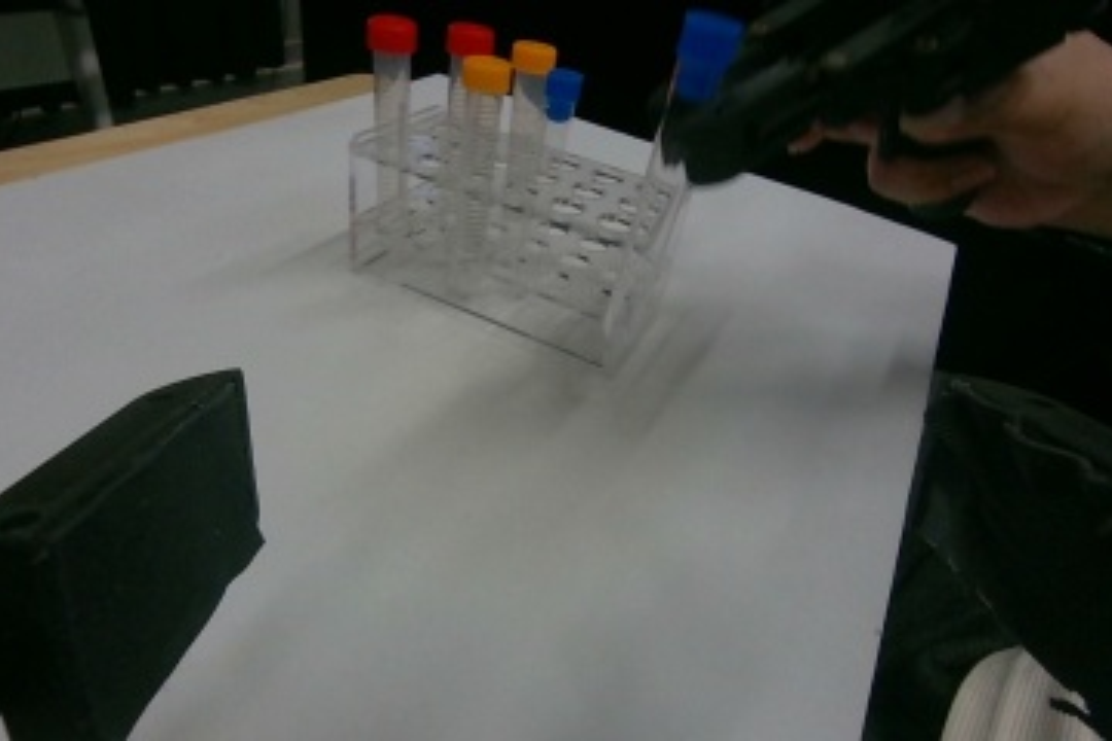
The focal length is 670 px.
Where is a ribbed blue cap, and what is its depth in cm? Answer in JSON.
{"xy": [693, 78], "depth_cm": 19.3}
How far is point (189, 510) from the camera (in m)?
0.07
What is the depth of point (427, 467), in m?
0.26
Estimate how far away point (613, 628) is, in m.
0.22
